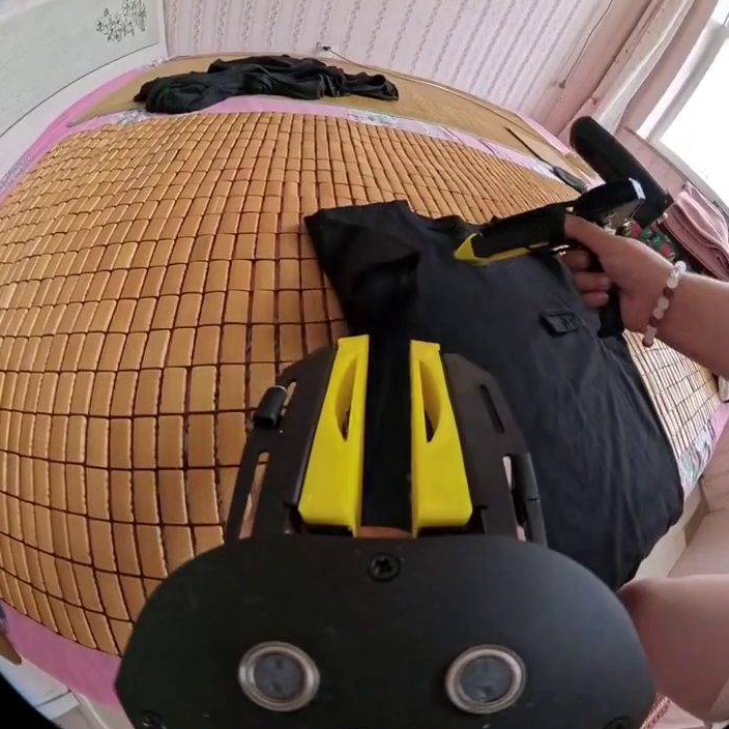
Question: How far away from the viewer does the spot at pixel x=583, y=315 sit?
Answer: 53.5 cm

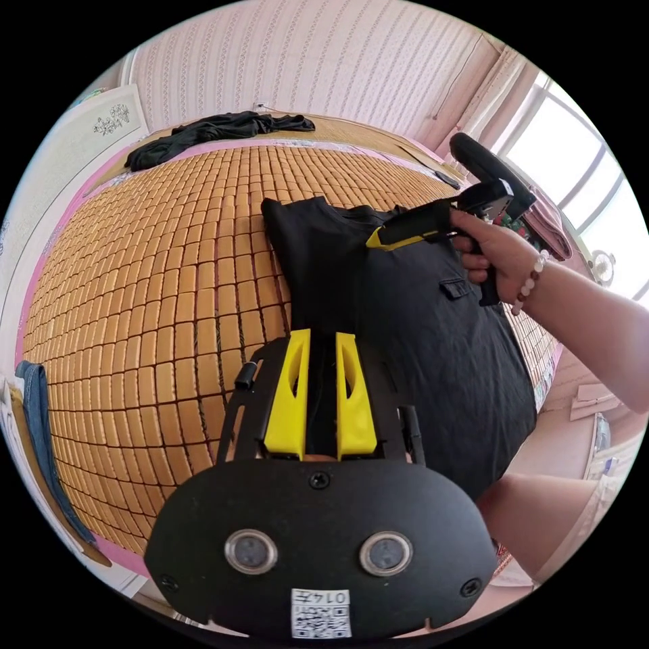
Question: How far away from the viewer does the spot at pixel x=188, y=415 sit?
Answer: 20.4 cm

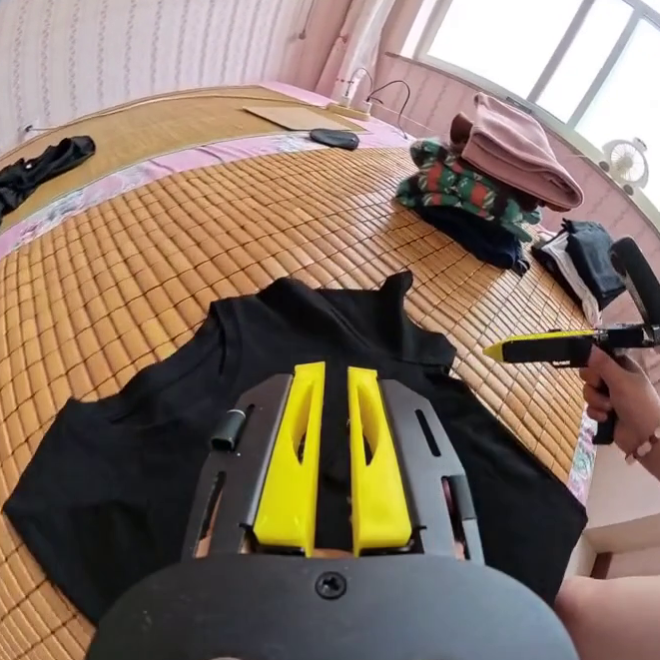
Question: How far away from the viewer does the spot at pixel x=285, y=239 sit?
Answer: 58.2 cm

